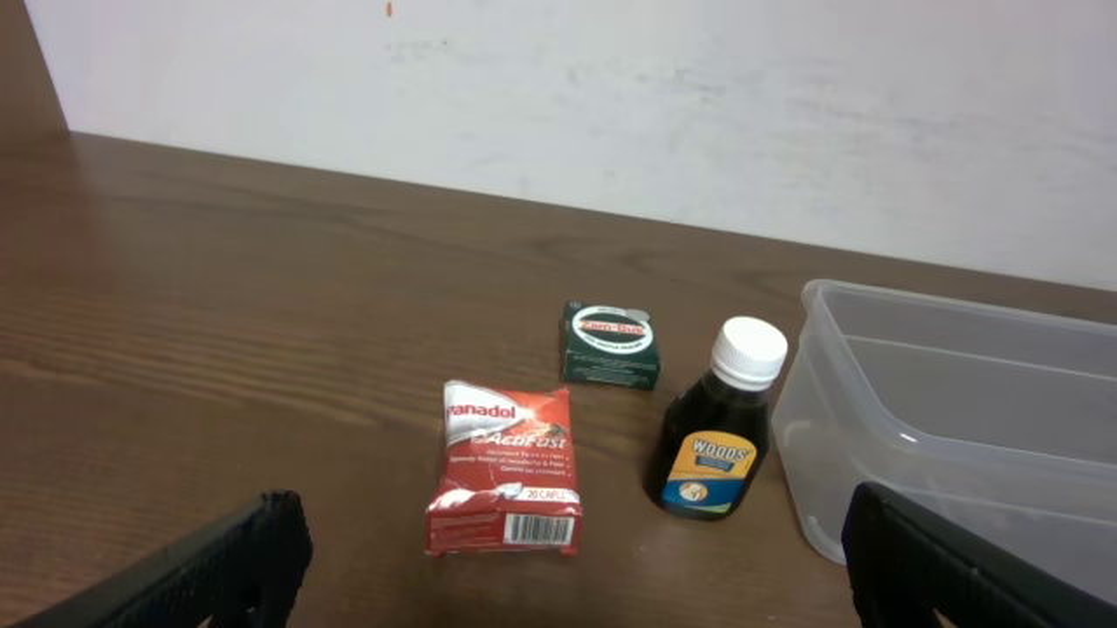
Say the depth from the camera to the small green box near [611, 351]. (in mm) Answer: The depth is 368 mm.
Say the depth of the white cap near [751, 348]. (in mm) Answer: The depth is 239 mm.
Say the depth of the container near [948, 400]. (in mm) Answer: The depth is 362 mm.
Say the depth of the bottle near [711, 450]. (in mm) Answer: The depth is 267 mm.
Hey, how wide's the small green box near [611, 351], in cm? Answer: My estimate is 6.2 cm.
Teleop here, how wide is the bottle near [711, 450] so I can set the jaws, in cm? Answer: The bottle near [711, 450]: about 4.4 cm.
